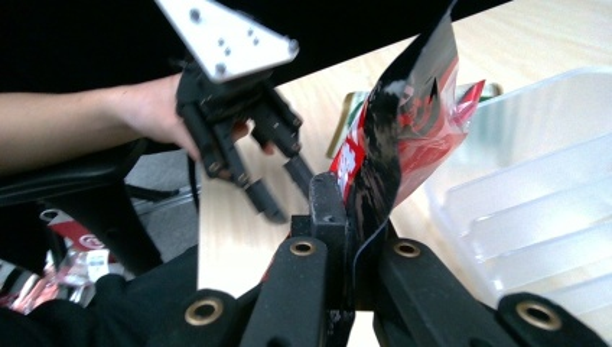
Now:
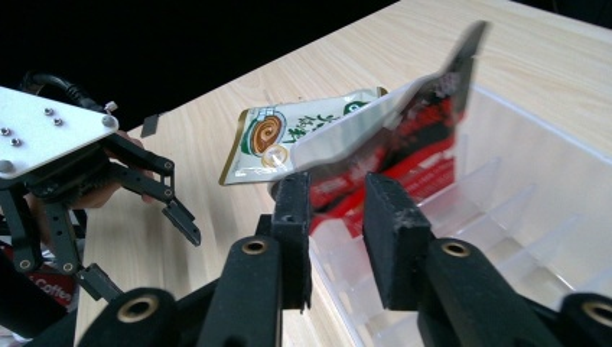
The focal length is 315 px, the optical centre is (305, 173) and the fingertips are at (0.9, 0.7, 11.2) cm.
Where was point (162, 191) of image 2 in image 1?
[291, 144]
